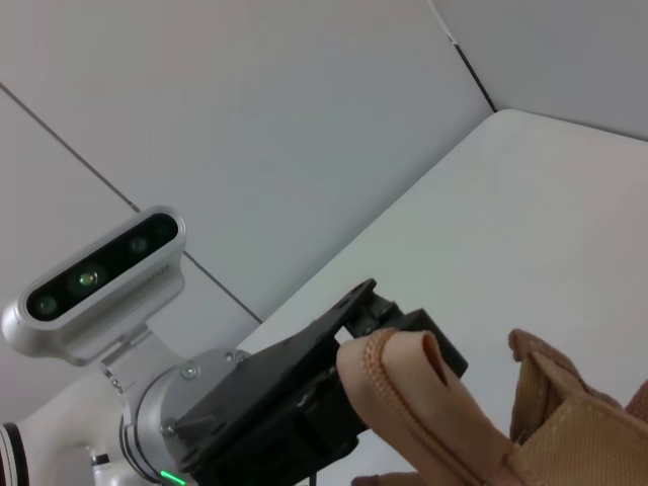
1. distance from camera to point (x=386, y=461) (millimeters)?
498 millimeters
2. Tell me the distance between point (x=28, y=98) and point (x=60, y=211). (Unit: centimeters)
11.5 centimeters
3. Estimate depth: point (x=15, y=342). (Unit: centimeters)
26.9 centimeters
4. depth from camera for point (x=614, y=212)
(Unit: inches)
20.3 inches
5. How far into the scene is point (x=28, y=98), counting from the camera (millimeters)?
585 millimeters
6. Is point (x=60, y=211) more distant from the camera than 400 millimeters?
Yes
